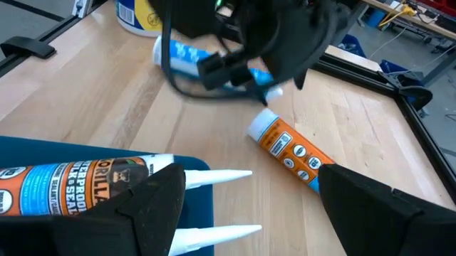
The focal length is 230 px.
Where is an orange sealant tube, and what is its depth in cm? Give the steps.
Position in the image: (300, 156)
Endpoints: (281, 162), (302, 136)
Size in pixels = √((302 − 281)² + (162 − 136)²) = 33 px
Physical size ≈ 4.6 cm
Depth = focal length × physical size / size in pixels = 230 × 4.6 / 33 = 32.1 cm
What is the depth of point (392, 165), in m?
0.419
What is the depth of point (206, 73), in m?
0.253
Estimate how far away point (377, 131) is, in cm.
47.4
